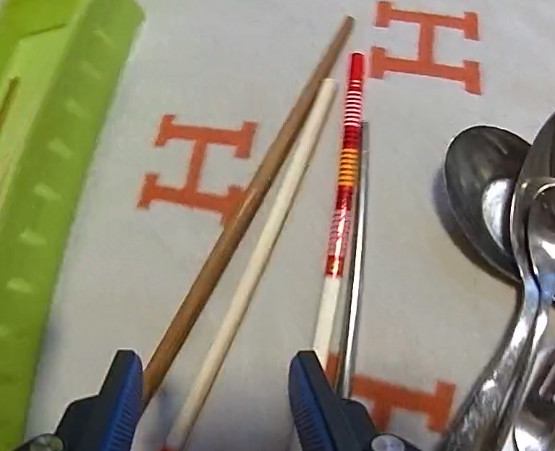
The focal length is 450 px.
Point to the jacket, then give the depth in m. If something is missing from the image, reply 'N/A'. N/A
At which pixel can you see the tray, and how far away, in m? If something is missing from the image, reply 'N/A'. (40, 211), 0.16 metres
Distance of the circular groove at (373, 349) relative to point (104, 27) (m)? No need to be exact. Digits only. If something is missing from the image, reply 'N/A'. N/A
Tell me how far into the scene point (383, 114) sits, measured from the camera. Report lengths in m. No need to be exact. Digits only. 0.16
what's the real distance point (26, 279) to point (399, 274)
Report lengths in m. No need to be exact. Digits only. 0.14
